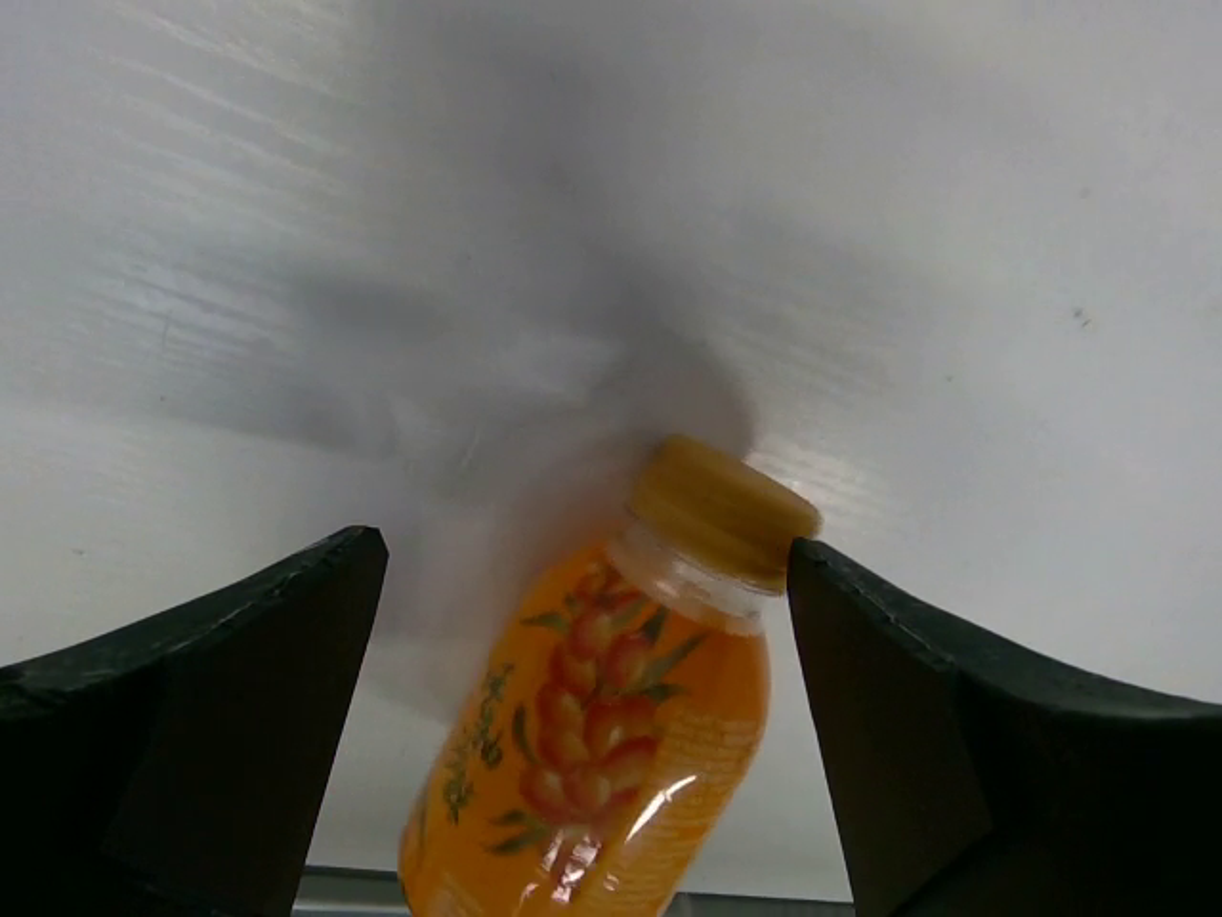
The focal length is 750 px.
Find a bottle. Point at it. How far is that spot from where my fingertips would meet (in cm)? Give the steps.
Where the fingertips would meet: at (579, 550), depth ≈ 14.9 cm
Bottle: at (600, 746), depth ≈ 14.8 cm
Ahead = object depth − fingertip depth = 14.8 − 14.9 = -0.1 cm
Right of the fingertips ≈ 0.4 cm
Down from the fingertips ≈ 3.8 cm
Total distance = √(ahead² + right² + down²) = √((-0.1)² + 0.4² + 3.8²) = 3.8 cm
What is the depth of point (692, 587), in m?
0.15
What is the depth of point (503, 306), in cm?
15.4
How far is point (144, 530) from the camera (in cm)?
16.6
